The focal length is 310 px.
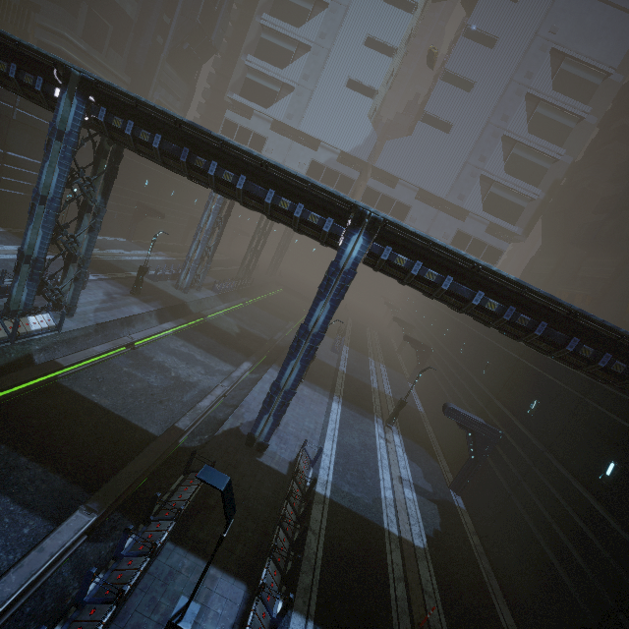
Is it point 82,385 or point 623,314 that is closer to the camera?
point 82,385

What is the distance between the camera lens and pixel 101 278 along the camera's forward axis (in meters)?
25.2

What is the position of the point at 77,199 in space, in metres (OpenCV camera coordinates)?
(-12.43, -6.05, 16.47)

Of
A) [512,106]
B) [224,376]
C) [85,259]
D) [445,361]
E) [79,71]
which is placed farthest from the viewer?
[512,106]

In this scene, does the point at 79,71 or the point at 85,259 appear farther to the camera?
the point at 85,259

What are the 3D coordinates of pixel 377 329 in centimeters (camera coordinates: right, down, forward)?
(1211, 291, 6006)

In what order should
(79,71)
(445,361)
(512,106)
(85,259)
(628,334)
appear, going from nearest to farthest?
(628,334), (79,71), (85,259), (445,361), (512,106)

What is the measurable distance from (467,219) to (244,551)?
5161 centimetres

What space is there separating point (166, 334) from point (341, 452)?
595 inches

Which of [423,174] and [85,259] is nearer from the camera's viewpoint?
[85,259]

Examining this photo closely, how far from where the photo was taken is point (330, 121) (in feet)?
161

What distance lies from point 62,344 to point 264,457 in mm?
12341

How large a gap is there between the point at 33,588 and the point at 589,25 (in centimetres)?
7276

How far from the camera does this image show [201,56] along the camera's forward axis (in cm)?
4962

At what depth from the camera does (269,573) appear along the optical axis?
9.59m

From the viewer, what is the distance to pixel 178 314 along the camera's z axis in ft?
89.5

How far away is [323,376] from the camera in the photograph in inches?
1072

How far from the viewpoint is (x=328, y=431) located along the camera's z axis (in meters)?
19.6

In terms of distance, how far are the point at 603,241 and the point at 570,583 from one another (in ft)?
127

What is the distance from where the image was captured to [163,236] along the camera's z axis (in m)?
46.1

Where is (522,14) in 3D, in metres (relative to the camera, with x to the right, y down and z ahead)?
(28.67, -41.41, 43.38)

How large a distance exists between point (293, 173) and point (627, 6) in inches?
2462

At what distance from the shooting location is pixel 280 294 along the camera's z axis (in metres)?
55.2
